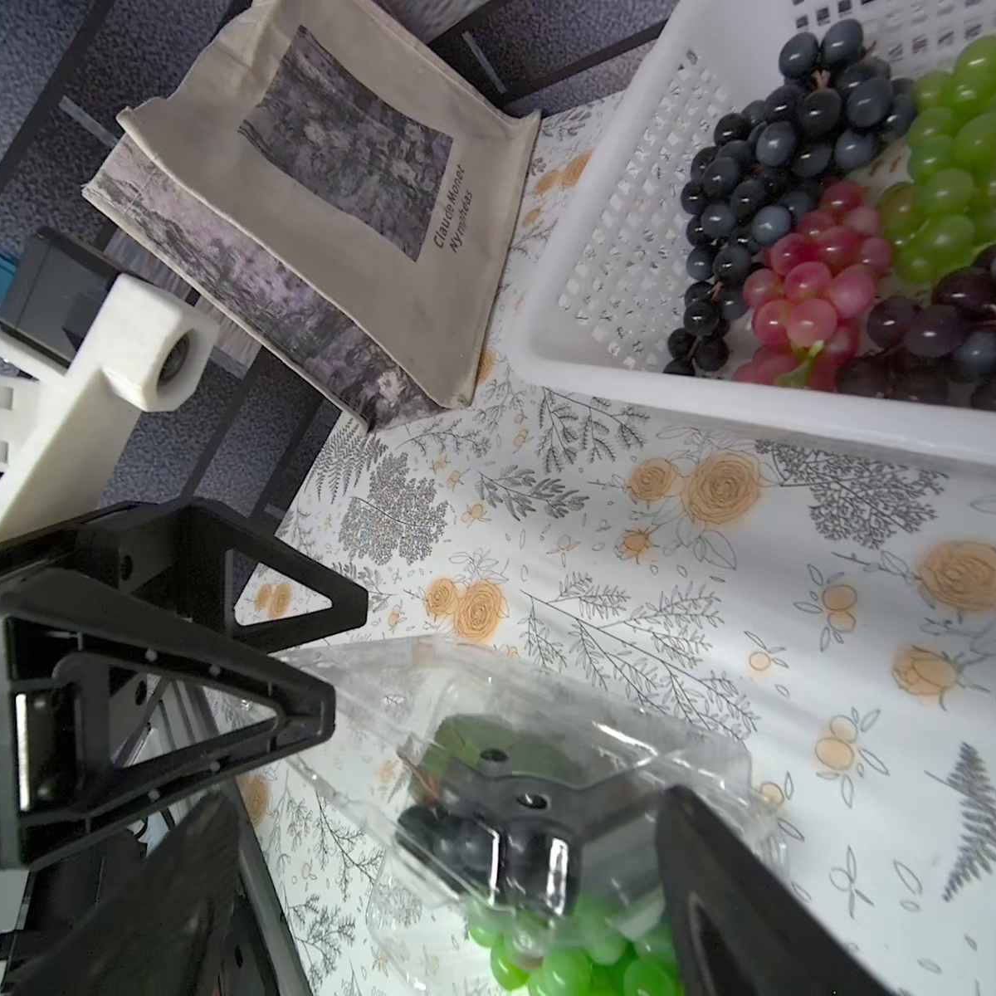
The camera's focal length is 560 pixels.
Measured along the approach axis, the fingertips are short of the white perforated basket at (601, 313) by 10.7in.
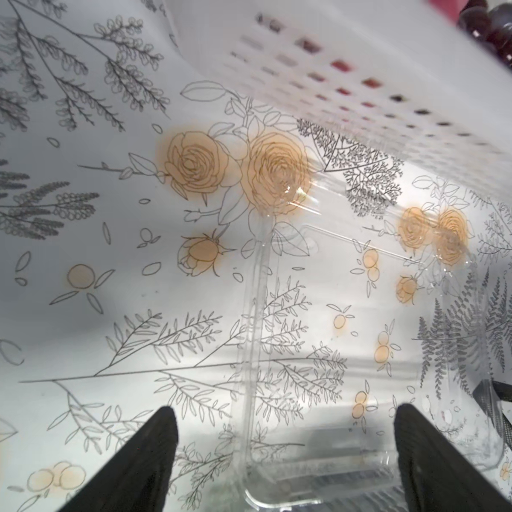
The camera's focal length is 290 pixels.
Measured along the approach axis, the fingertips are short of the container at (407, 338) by 3.7in.
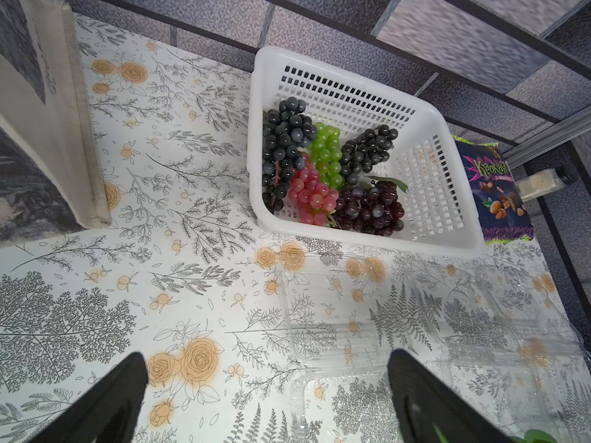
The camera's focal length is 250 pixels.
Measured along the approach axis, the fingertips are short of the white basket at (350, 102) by 15.6in.
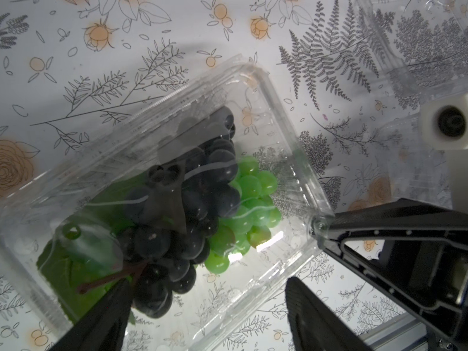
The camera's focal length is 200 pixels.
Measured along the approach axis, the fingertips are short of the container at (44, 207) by 2.4in.
